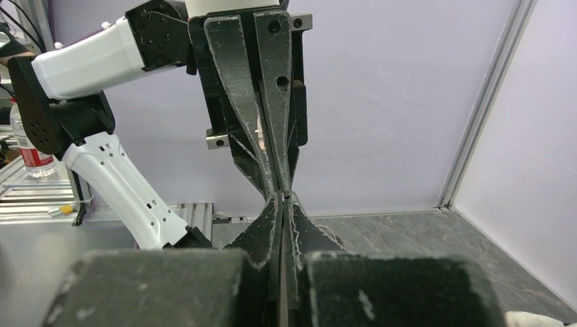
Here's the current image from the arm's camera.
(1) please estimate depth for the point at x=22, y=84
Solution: 355 millimetres
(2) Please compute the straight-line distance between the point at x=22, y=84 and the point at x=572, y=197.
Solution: 962 millimetres
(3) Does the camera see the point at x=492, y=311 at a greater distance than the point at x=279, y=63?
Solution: Nope
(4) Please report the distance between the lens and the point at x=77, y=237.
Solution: 622 millimetres
